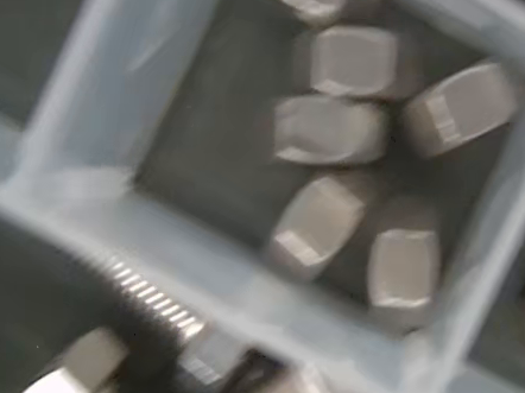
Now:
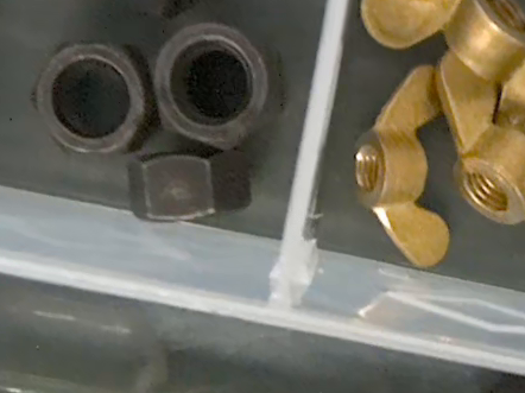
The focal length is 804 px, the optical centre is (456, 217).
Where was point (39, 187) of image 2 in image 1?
[484, 366]
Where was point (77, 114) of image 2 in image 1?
out of view
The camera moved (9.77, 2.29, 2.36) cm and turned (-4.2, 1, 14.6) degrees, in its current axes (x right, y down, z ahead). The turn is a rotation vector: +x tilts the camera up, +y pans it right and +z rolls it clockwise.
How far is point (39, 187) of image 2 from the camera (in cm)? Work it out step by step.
Match in image 1: (484, 366)
Lens distortion: small, but non-square pixels can throw off triangulation
Depth by eye ≈ 16.9 cm
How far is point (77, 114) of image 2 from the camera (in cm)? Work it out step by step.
Match in image 1: out of view, so can't triangulate
Depth by eye ≈ 16.3 cm
